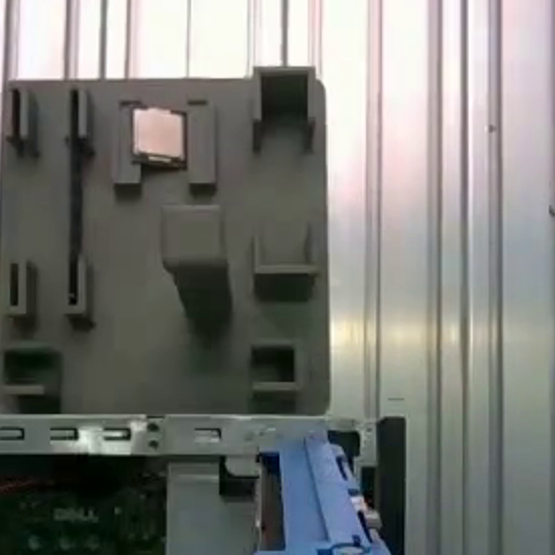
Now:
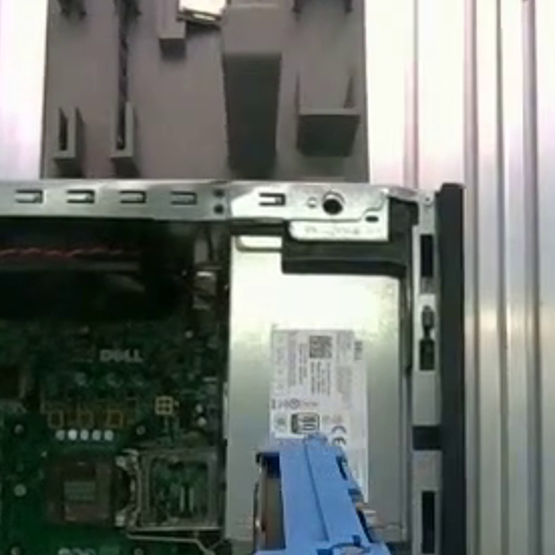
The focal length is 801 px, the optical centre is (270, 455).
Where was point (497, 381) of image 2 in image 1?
[458, 532]
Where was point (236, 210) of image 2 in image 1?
[171, 445]
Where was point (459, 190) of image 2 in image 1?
[400, 422]
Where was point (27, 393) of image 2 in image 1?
out of view
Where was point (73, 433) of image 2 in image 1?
out of view
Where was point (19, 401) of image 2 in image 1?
out of view
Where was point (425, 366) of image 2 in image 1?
out of view
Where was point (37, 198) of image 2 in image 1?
out of view
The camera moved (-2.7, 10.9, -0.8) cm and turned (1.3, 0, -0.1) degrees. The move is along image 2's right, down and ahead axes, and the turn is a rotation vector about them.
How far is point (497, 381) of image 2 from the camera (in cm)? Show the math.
In image 1: (458, 532)
Lens distortion: small
Without the rotation = (458, 532) rotated by (-1.3, 0, 0.1) degrees = (458, 551)
Parallax in y = 551 - 381 = 170 px
Pixels from centre = 551 - 455 = 96 px
Depth = (focal length × move down - pixels from centre × move ahead) / parallax = (801 × 10.9 - 96 × (-0.8)) / 170 = (8730.9 - (-76.8)) / 170 = 8807.7 / 170 = 51.8 cm
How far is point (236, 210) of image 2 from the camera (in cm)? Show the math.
In image 1: (171, 445)
Lens distortion: small
Without the rotation = (171, 445) rotated by (-1.3, 0, 0.1) degrees = (171, 463)
Parallax in y = 463 - 210 = 253 px
Pixels from centre = 463 - 455 = 8 px
Depth = (focal length × move down - pixels from centre × move ahead) / parallax = (801 × 10.9 - 8 × (-0.8)) / 253 = (8730.9 - (-6.4)) / 253 = 8737.3 / 253 = 34.5 cm
